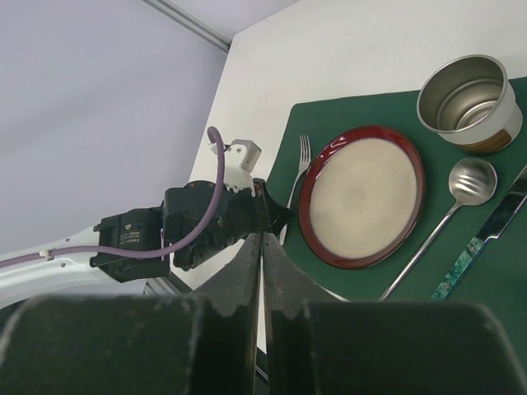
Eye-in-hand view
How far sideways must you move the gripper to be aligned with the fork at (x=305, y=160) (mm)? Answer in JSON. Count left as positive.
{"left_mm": -71}

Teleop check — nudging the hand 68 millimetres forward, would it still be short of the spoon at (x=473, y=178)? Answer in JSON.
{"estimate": true}

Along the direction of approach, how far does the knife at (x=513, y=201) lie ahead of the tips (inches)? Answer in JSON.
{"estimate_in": 4.6}

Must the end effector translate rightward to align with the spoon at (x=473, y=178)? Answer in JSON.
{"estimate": true}

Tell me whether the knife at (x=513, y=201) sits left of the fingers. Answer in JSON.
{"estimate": false}

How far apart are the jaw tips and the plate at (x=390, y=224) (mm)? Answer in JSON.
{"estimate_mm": 296}

